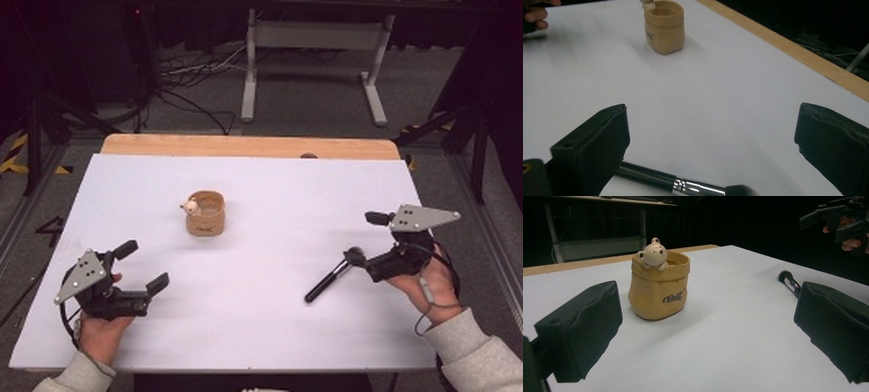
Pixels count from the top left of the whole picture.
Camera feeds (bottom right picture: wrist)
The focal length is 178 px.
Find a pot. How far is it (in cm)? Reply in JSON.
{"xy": [659, 288], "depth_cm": 21.9}
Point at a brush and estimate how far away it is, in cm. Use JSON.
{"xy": [790, 282], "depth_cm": 38.8}
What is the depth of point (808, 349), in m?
0.226
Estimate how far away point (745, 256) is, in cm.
60.8
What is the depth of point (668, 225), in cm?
237.5
